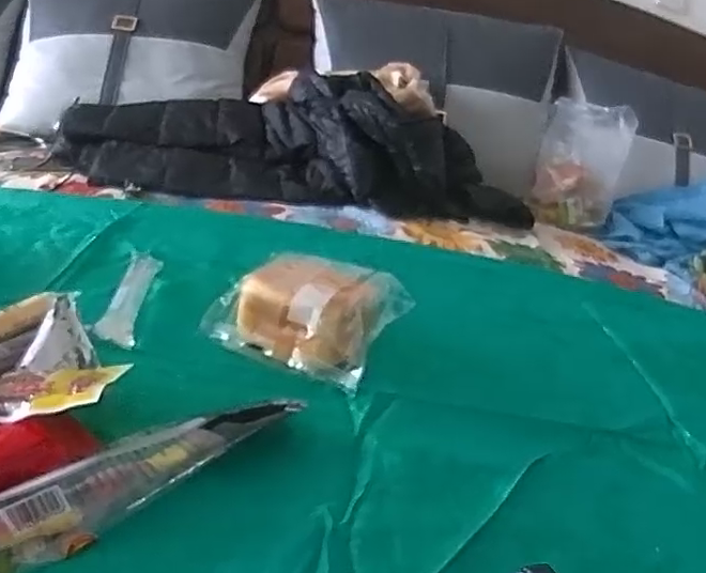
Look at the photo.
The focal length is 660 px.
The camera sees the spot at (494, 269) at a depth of 71 centimetres.
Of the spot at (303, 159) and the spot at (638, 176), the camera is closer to the spot at (303, 159).
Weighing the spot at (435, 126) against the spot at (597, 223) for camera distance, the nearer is the spot at (435, 126).
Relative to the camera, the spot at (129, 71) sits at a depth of 132 centimetres.
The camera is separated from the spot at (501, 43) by 144 centimetres.
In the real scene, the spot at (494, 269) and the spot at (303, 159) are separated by 55 centimetres, point to point.
